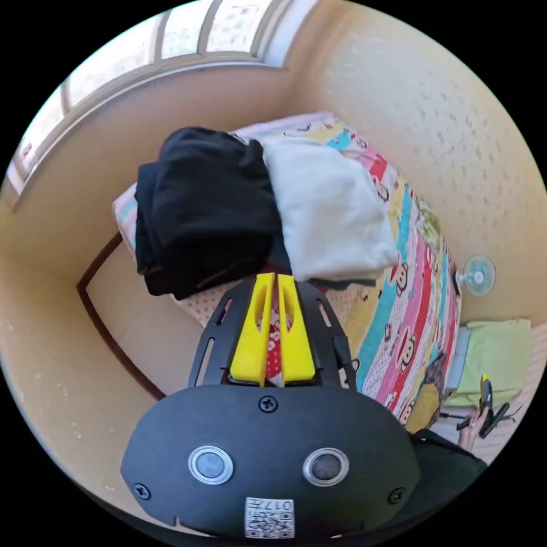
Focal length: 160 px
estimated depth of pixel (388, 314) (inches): 20.4
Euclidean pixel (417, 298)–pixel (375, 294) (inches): 15.0
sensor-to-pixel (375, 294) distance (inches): 20.1
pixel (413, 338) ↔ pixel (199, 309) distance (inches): 34.0
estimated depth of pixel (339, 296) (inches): 17.7
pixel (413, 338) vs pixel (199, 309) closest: pixel (199, 309)
